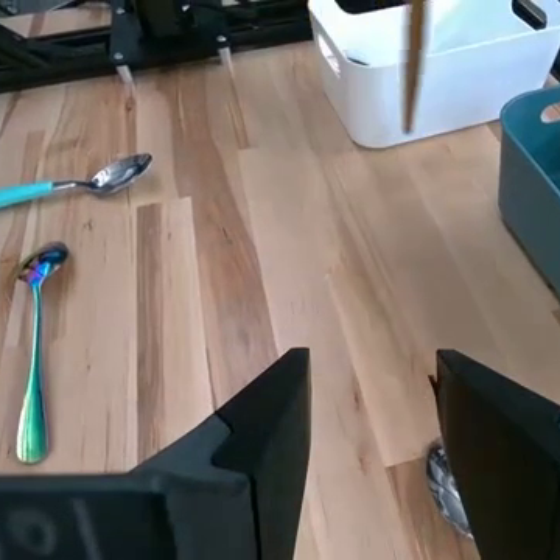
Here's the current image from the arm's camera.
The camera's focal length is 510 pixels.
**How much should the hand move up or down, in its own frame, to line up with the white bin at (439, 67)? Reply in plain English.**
The TCP, moving up or down in the gripper's frame to center on the white bin at (439, 67), needs to go 7.2 centimeters up.

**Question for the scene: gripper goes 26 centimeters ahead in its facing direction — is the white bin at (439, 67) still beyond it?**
Yes.

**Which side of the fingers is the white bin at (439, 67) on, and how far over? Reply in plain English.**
Laterally, the white bin at (439, 67) lies away from the gripper tips by 7.1 centimeters right.

